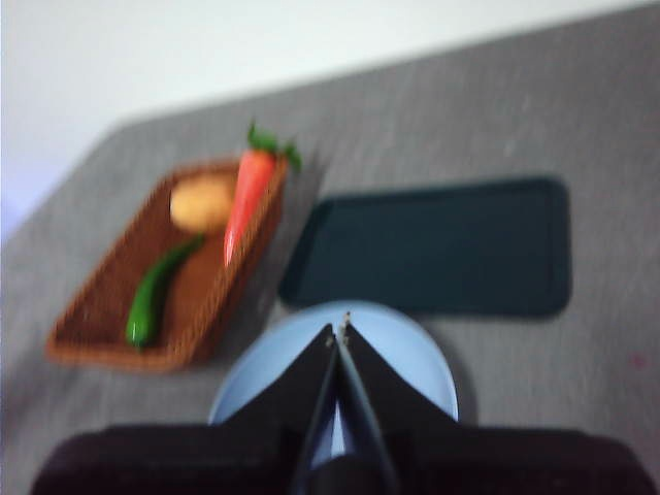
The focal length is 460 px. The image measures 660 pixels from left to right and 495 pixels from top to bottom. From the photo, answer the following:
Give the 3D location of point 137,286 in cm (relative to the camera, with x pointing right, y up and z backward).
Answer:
(-23.7, -4.8, -55.1)

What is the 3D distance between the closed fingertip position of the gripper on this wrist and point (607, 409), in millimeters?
258

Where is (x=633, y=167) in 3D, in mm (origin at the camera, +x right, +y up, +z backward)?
(267, 71, -422)

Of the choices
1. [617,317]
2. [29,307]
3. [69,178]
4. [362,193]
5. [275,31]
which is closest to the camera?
[617,317]

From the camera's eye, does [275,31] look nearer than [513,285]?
No

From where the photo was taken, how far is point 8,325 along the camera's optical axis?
63.7cm

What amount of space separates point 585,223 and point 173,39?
29.15 inches

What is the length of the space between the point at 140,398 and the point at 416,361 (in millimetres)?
278

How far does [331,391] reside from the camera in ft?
0.358

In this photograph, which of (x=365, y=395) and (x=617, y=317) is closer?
(x=365, y=395)

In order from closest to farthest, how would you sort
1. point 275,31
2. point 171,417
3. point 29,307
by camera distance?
point 171,417, point 29,307, point 275,31

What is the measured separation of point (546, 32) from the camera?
0.623 meters

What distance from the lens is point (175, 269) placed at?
55.9cm

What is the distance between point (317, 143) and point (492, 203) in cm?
28.9

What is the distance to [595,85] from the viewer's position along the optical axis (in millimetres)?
515

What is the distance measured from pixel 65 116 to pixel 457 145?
2.929 ft

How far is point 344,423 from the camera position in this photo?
0.114 metres

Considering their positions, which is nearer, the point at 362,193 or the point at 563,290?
the point at 563,290

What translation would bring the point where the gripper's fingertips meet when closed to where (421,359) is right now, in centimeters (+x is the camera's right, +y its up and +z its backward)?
(6.4, -6.2, -22.7)

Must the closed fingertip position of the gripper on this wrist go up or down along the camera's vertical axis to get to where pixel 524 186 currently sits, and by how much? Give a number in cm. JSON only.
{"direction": "up", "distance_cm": 8.4}

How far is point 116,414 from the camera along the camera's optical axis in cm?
45.7

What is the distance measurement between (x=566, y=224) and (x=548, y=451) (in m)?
0.392

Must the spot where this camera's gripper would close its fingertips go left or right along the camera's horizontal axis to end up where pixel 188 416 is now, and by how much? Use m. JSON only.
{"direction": "left", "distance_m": 0.136}

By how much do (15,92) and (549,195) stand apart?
3.551ft

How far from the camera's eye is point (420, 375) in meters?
0.358

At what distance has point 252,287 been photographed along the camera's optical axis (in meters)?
0.505

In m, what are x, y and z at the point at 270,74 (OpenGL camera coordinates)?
(-0.120, 0.304, -0.826)
